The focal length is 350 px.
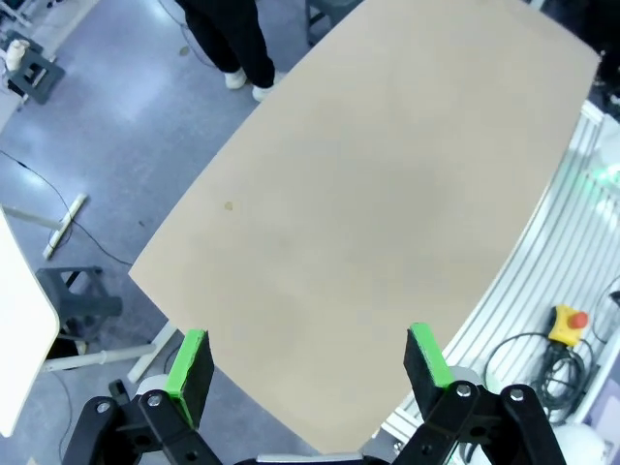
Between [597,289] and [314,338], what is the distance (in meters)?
0.723

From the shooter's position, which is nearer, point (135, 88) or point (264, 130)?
point (264, 130)

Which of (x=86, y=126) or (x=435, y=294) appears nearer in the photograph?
(x=435, y=294)

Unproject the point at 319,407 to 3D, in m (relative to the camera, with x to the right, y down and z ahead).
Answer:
(0.020, 0.311, 0.601)

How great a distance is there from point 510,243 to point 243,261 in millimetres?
517

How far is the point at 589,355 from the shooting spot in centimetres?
64.3

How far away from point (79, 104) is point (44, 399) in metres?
2.062

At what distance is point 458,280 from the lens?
603 millimetres

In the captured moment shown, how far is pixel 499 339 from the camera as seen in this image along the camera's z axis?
0.696 m

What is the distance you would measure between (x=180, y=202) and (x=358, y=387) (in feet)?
1.692

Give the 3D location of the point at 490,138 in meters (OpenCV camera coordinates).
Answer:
(0.375, -0.209, 0.639)

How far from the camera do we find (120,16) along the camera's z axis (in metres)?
2.146

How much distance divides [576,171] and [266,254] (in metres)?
0.815

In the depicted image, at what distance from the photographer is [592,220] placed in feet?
2.288

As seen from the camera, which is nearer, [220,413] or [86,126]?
[220,413]

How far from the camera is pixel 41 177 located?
195.4 cm

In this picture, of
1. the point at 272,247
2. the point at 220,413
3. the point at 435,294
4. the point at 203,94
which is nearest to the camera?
the point at 435,294

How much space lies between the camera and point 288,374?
62.1cm

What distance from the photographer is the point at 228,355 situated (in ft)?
2.115

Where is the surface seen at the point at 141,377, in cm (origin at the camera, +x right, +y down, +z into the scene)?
(-86.6, 71.8, 159.5)

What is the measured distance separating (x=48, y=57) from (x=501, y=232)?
358.3 centimetres

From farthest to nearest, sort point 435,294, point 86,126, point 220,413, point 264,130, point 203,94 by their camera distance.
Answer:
1. point 86,126
2. point 203,94
3. point 220,413
4. point 264,130
5. point 435,294

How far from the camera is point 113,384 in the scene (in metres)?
1.599
